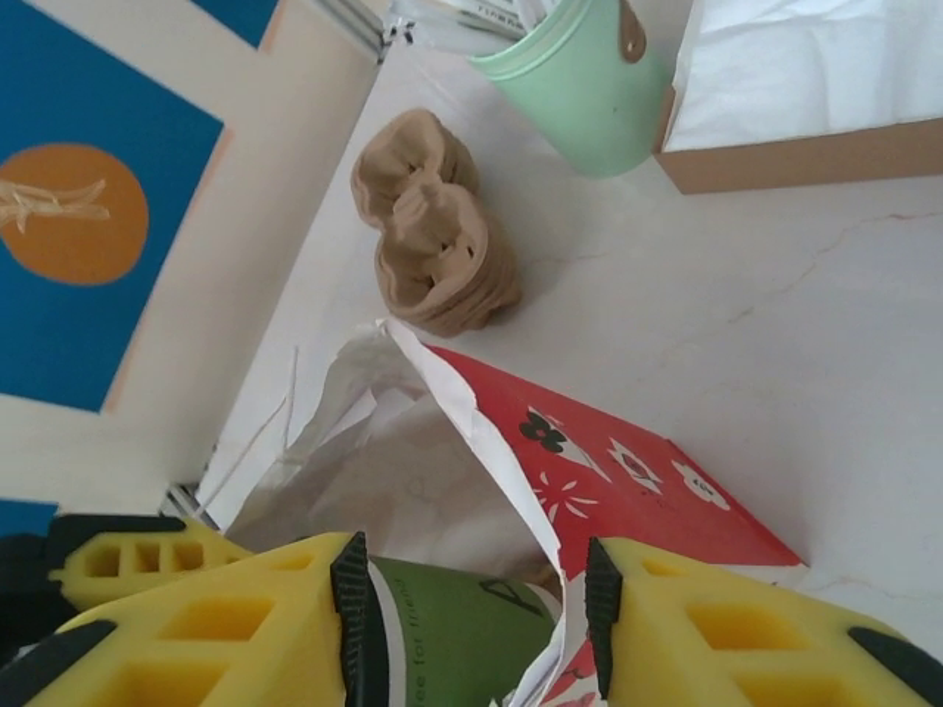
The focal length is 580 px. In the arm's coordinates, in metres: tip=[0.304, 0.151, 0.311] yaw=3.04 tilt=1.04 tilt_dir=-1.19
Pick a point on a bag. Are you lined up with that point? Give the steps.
Bag: pixel (575, 475)
Spot straight below the gripper: (819, 591)
Error right in the image ≈ -0.031 m
Error up in the image ≈ 0.032 m
Image right, in the arm's axes = (cos(yaw), sin(yaw)) = (cos(3.04), sin(3.04)) = (-0.995, 0.101)
Image up, in the arm's axes = (-sin(yaw), cos(yaw)) = (-0.101, -0.995)
Move = error right × image right + error up × image up = -0.031 × (-0.995, 0.101) + 0.032 × (-0.101, -0.995) = (0.028, -0.035) m
Target = tip + move = (0.304, 0.151) + (0.028, -0.035) = (0.332, 0.116) m
Length of the move = √(0.028² + (-0.035)²) = 0.045 m
Lined up (within 0.02 m)? 0.045 ≥ 0.02, so no
